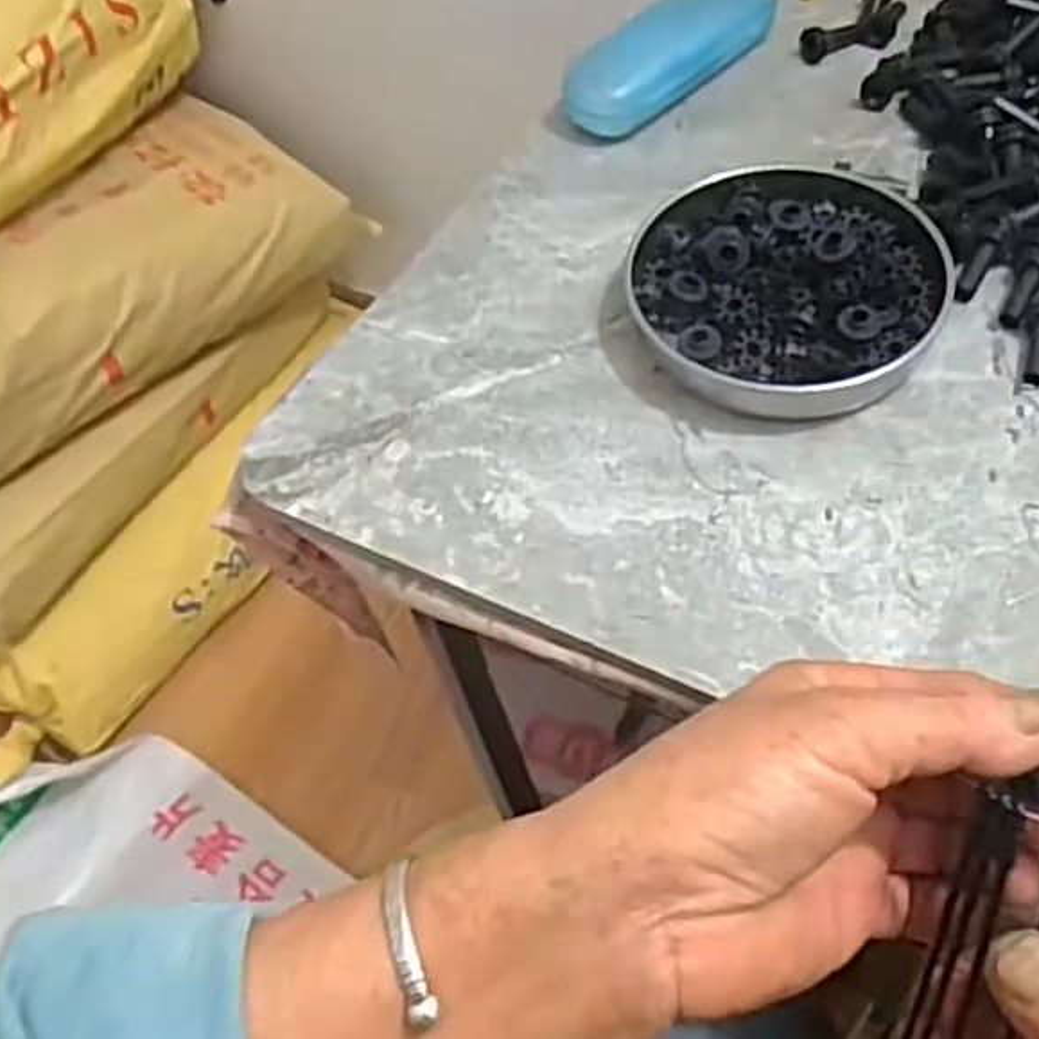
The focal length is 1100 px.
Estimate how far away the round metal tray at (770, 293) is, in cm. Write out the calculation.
Edges: (624, 288), (955, 288)
Real span ≈ 14.8 cm
Span in the image = 955 - 624 = 331 px
Depth = focal length * real span / span in the image = 1100 * 14.8 / 331 = 49.2 cm
